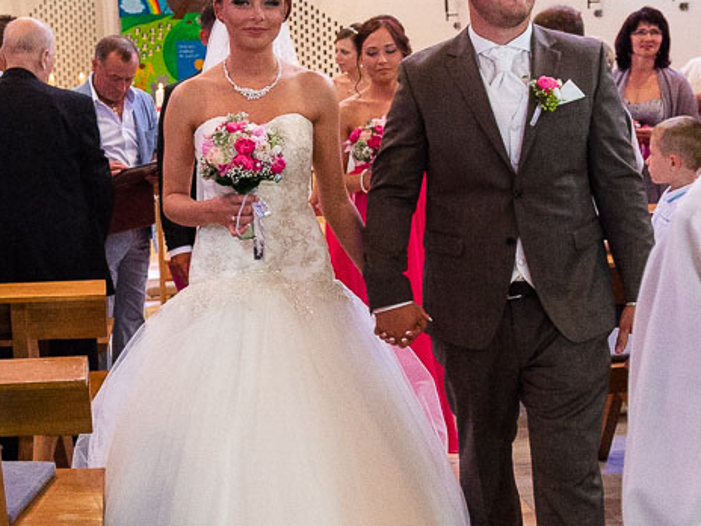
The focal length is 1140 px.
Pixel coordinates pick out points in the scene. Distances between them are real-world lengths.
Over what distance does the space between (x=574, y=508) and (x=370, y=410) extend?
22.0 inches

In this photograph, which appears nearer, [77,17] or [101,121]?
[101,121]

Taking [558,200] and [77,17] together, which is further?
[77,17]

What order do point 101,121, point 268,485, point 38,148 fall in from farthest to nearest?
point 101,121
point 38,148
point 268,485

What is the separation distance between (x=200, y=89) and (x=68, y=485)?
1190 mm

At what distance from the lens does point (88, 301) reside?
3.38 metres

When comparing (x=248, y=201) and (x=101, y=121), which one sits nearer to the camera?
(x=248, y=201)

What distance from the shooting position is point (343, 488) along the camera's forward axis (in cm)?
282

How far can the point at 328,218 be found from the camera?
11.1 ft

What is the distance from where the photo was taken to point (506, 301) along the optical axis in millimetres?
2900

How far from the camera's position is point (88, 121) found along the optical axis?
4.29 metres

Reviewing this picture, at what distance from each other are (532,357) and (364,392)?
1.45 feet

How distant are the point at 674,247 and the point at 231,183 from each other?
1.79 metres

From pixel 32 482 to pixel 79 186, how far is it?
64.6 inches

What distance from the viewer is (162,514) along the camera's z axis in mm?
2823

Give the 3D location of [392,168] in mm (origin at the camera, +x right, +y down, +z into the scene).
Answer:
(107, -253, 3054)

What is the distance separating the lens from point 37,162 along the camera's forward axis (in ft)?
13.7

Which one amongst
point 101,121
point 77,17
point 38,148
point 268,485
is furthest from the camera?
point 77,17

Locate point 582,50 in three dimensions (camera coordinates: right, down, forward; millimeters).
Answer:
(581, -538, 2929)

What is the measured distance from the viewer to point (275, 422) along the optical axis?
2851 millimetres

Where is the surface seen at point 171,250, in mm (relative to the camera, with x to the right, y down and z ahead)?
(-601, -43, 3754)

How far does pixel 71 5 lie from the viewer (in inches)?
431

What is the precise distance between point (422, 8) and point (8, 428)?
8.40m
